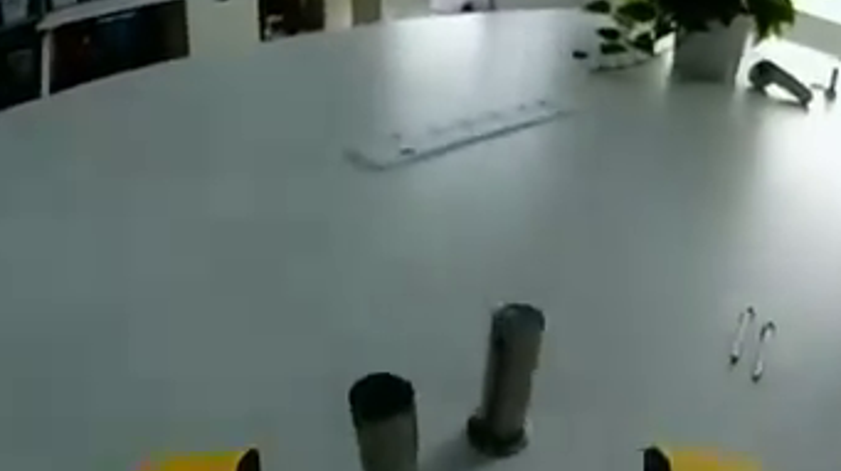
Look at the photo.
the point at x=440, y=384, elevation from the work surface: 0.000m
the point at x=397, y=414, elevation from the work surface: 0.062m
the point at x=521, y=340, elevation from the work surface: 0.061m
